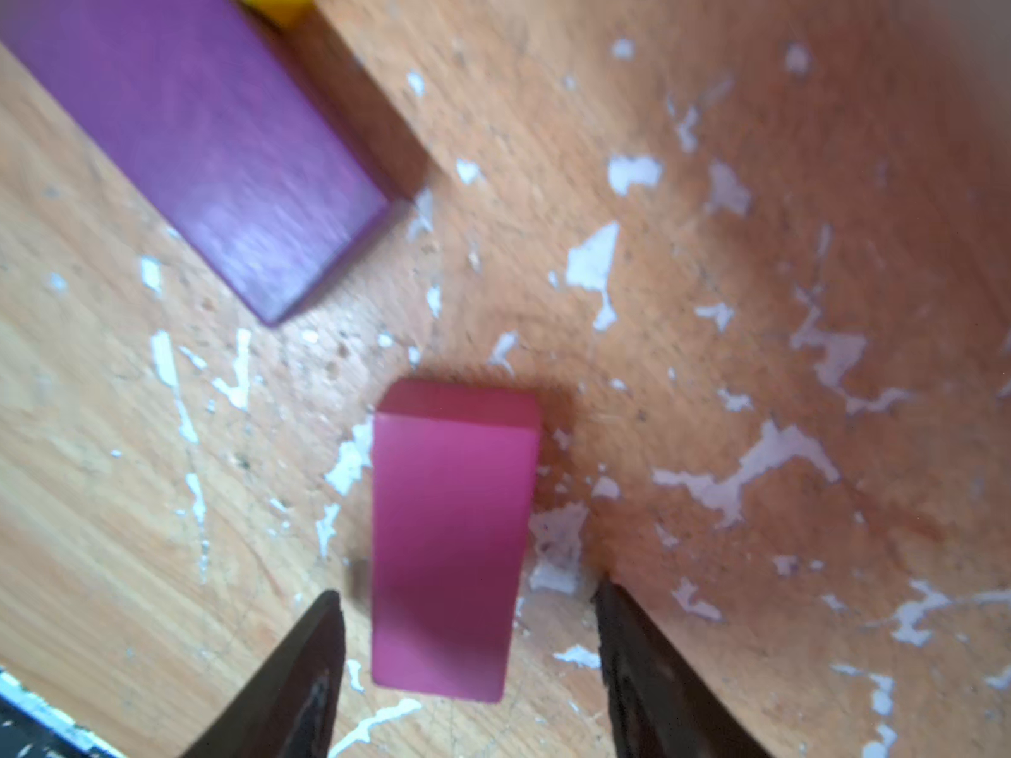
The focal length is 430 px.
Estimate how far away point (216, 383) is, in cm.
8.9
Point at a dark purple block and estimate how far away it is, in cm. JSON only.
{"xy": [166, 77], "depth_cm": 5.9}
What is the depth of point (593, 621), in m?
0.101
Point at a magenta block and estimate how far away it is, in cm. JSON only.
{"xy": [457, 438], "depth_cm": 7.2}
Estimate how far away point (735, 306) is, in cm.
7.8
